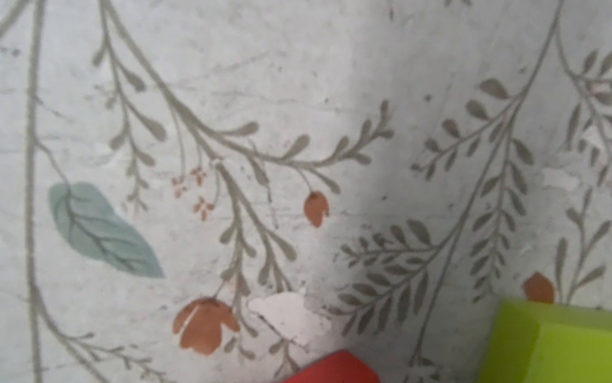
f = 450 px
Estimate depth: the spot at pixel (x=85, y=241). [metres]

0.085 m

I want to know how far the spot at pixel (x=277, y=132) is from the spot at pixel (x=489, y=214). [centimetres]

5.2 cm

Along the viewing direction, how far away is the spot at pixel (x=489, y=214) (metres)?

0.101 m

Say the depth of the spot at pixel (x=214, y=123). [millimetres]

87 mm

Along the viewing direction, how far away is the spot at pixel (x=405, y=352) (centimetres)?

10.2 cm

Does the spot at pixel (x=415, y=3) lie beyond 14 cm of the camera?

no

